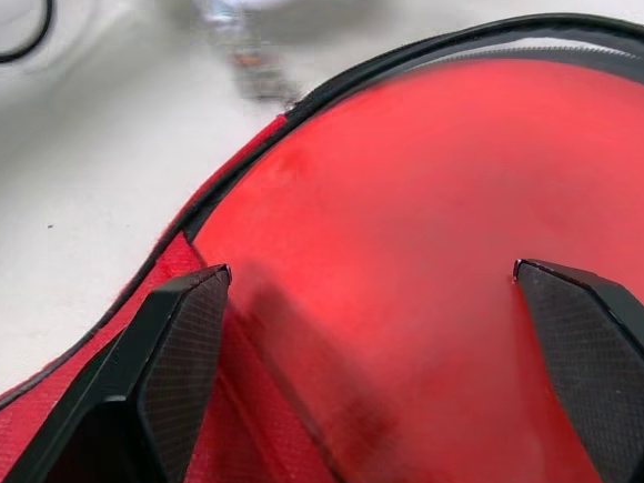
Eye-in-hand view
Prompt: If I'm looking through this camera, how far away is the point at [217, 210]?
(A) 8.6 centimeters
(B) 30.5 centimeters
(C) 20.0 centimeters
(D) 13.1 centimeters
Response: (D)

Prompt: Which is closer: the point at [157, 346], the point at [40, 308]?
(A) the point at [157, 346]
(B) the point at [40, 308]
Response: (A)

Prompt: I'm trying to figure out if the point at [362, 352] or the point at [201, 245] is closer to the camera. Which?
(A) the point at [201, 245]
(B) the point at [362, 352]
Response: (B)

